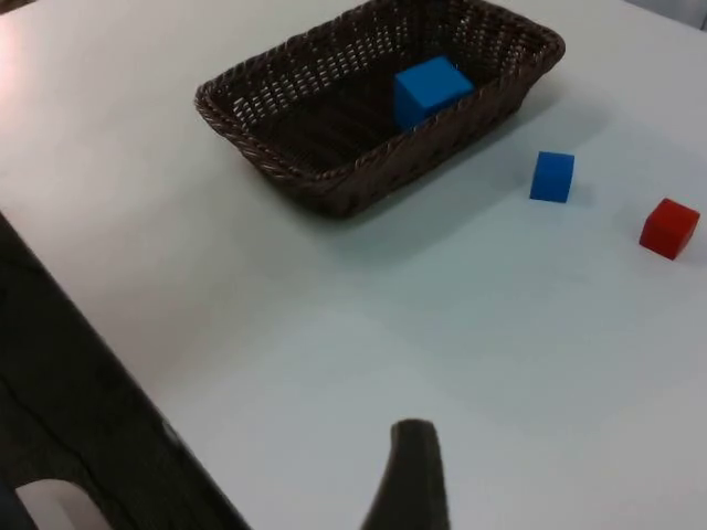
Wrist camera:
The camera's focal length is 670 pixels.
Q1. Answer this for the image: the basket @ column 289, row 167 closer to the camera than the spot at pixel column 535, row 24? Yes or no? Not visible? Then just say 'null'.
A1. Yes.

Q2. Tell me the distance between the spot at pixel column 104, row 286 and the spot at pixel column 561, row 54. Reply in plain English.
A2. Straight-line distance, the spot at pixel column 104, row 286 to the spot at pixel column 561, row 54: 426 mm.

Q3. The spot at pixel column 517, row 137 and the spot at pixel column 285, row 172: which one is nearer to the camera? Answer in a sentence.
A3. In the comparison between the spot at pixel column 517, row 137 and the spot at pixel column 285, row 172, the closer to the camera is the spot at pixel column 285, row 172.

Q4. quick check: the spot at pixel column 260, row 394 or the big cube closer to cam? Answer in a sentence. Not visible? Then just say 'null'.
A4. Between the big cube and the spot at pixel column 260, row 394, the nearer to the camera turns out to be the spot at pixel column 260, row 394.

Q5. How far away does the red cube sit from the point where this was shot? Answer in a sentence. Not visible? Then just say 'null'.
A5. The red cube sits 496 mm from the camera.

